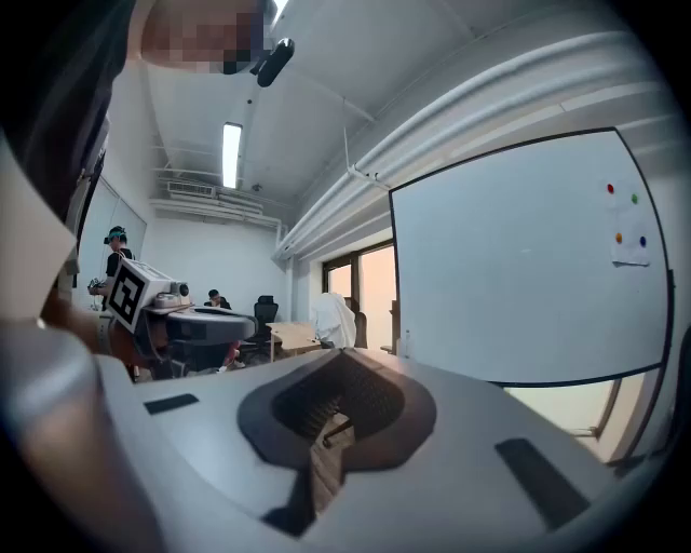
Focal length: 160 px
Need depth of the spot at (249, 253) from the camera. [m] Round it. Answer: Roughly 2.96 meters.
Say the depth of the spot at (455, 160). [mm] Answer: Roughly 812 millimeters.
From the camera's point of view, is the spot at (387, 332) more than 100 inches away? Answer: No.
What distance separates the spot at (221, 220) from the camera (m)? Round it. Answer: Roughly 2.67 meters.
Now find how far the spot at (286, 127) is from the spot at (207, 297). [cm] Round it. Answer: Roughly 295 centimeters.
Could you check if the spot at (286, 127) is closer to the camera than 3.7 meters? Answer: Yes.
